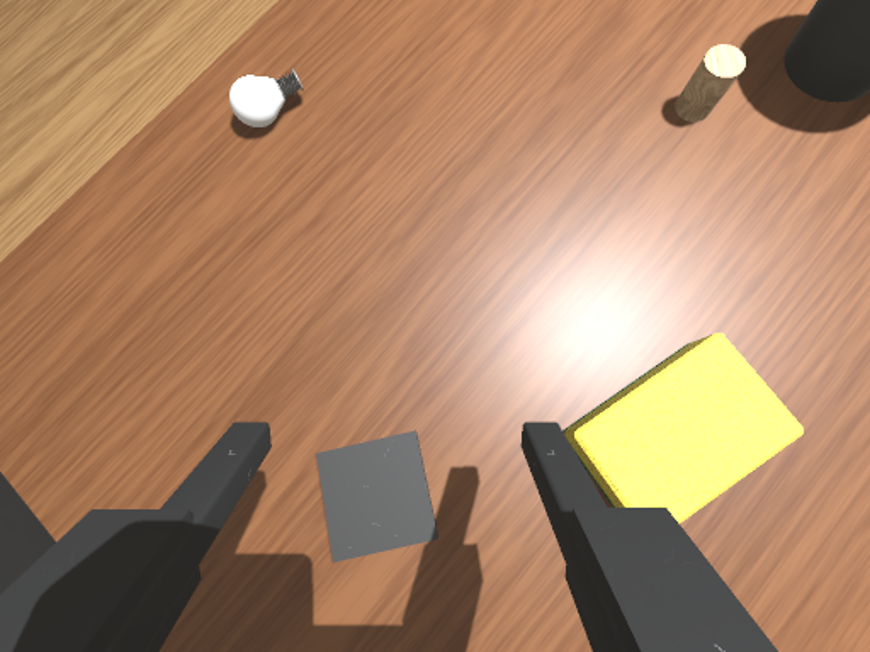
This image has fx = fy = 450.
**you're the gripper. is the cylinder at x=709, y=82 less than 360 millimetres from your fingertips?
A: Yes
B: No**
A

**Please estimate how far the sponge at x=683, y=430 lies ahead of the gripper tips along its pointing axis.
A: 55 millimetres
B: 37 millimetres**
B

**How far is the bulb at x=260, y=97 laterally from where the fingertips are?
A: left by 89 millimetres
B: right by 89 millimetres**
A

